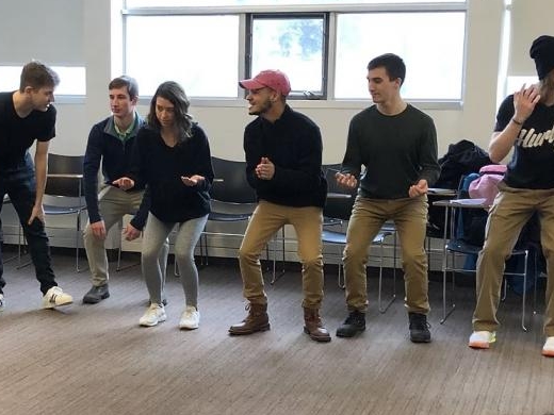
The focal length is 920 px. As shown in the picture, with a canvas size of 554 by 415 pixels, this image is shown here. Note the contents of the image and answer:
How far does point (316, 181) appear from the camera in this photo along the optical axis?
5.07 meters

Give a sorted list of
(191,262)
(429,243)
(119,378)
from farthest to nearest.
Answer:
(429,243), (191,262), (119,378)

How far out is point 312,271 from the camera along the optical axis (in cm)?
514

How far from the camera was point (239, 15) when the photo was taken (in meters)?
7.18

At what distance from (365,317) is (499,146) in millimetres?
1397

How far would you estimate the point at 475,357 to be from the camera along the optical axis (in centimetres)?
495

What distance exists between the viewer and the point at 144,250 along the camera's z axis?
5307 millimetres

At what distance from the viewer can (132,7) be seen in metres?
7.35

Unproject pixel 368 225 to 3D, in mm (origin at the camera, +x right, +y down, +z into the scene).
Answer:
(503, 97, 5207)

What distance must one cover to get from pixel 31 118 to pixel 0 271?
1.02 meters

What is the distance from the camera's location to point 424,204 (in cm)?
518

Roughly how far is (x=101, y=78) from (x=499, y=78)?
3048 mm

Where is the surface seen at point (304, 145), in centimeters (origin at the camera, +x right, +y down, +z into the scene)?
(15, -34, 507)

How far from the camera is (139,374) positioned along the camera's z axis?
4.45 meters

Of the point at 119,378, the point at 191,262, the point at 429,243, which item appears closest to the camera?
the point at 119,378

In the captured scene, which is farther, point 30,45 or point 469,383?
point 30,45

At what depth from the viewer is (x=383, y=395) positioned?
4.27m

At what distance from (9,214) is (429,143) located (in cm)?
398

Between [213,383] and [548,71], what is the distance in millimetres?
2331

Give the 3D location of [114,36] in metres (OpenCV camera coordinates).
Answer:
(-1.31, -1.38, 7.27)

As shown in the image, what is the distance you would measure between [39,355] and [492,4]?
404 centimetres

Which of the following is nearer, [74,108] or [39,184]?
[39,184]
